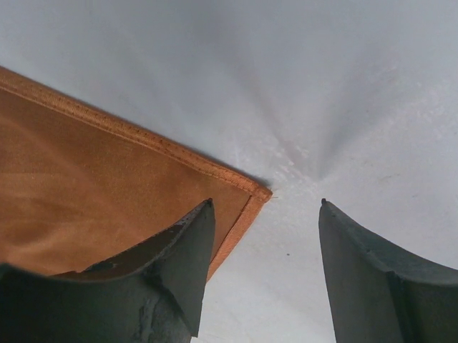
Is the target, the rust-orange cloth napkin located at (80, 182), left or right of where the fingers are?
left
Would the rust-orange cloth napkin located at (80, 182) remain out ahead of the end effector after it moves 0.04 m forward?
no
